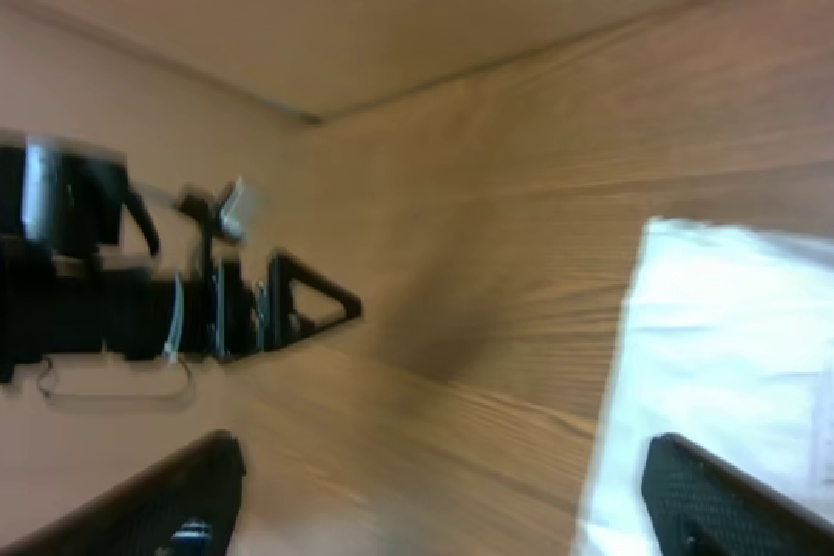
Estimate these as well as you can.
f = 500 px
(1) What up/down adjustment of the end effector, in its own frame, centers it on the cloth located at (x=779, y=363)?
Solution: 10.9 cm down
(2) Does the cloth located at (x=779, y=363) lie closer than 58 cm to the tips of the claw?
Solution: yes
